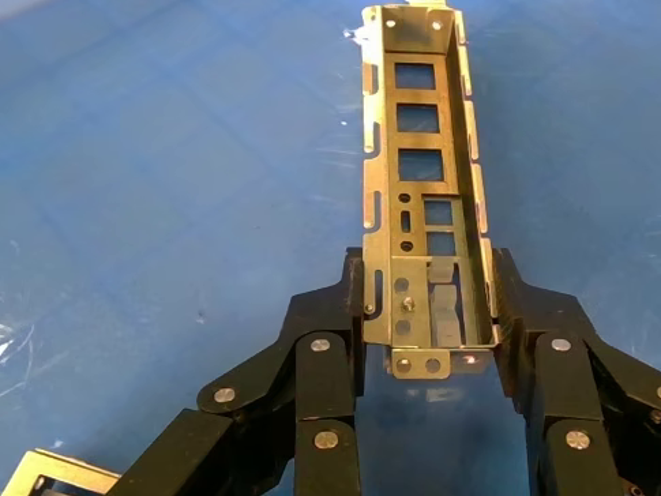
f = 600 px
### Which is nearer to the camera, would you say: pixel (507, 42) or pixel (111, 359)?
Pixel (111, 359)

### Tell me: pixel (611, 337) or pixel (139, 194), which is nearer the camera?
Pixel (611, 337)

### Is it the case that pixel (191, 393) lies farther from the camera than pixel (254, 363)?
Yes

### From the camera, how far is pixel (109, 295)?
Approximately 18.7 cm

### How far is it from pixel (507, 42) over to pixel (139, 194)?
Approximately 15.3 cm

